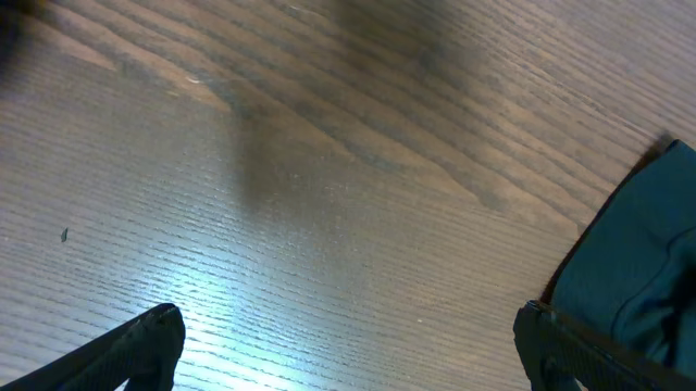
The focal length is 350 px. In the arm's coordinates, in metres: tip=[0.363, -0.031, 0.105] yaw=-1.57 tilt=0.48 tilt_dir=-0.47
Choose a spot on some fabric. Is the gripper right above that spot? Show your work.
Fabric: pixel (624, 291)
Where the gripper would land: (303, 248)
Error right in the image: about 0.228 m
Error up in the image: about -0.037 m
Image right, in the arm's axes = (cos(yaw), sin(yaw)) = (cos(-1.57), sin(-1.57)) = (0.001, -1.000)
Image up, in the arm's axes = (-sin(yaw), cos(yaw)) = (1.000, 0.001)
Move = error right * image right + error up * image up = 0.228 * (0.001, -1.000) + (-0.037) * (1.000, 0.001) = (-0.037, -0.228) m
New position = tip + move = (0.363, -0.031) + (-0.037, -0.228) = (0.326, -0.259) m
Length of the move = sqrt((-0.037)^2 + (-0.228)^2) = 0.231 m
Lined up (within 0.02 m)? 0.231 >= 0.02, so no
